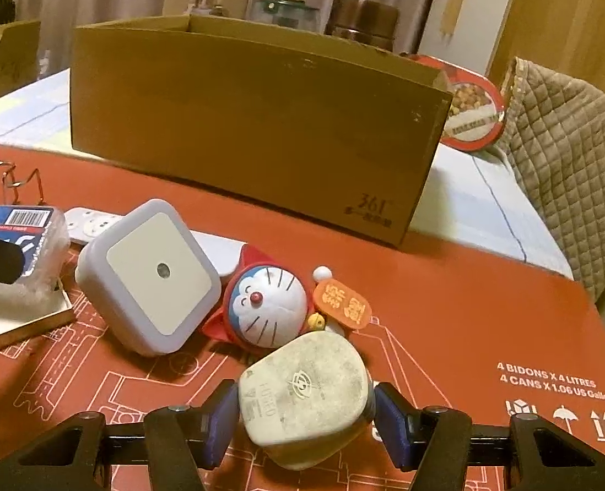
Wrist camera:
Input: How far back from the lens is pixel 470,19?
Output: About 80.0 cm
Input: Could you tell me how far apart the grubby white plug at 306,402 and the Doraemon figurine at 267,308 really are?
Output: About 6.5 cm
Input: What's the range from the camera to the grubby white plug at 306,402?
Output: About 12.3 cm
Input: Camera-to-cardboard box at 253,115 range?
Output: About 29.8 cm
